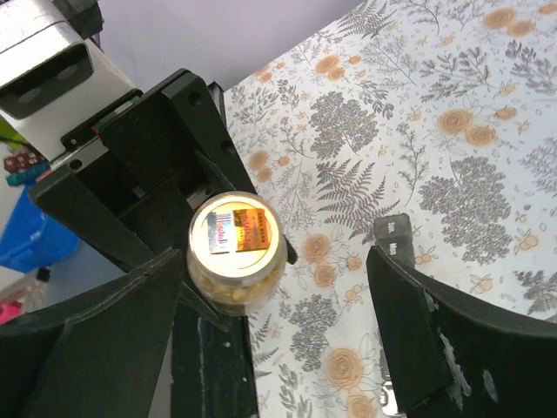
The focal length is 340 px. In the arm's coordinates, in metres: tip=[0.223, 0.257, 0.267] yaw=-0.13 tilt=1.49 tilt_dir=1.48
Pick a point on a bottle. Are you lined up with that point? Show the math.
Bottle: at (237, 257)
Going straight down, the gripper lands at: (275, 256)
Error right in the picture: about -0.008 m
Error up in the picture: about -0.005 m
Picture right, in the arm's axes = (cos(yaw), sin(yaw)) = (cos(-0.13), sin(-0.13)) = (0.992, -0.130)
Picture up, in the arm's axes = (-sin(yaw), cos(yaw)) = (0.130, 0.992)
Move = error right * picture right + error up * picture up = -0.008 * (0.992, -0.130) + (-0.005) * (0.130, 0.992) = (-0.009, -0.004) m
New position = tip + move = (0.223, 0.257) + (-0.009, -0.004) = (0.214, 0.253) m
Length of the move = sqrt((-0.009)^2 + (-0.004)^2) = 0.010 m
Lined up (within 0.02 m)? 0.010 < 0.02, so yes
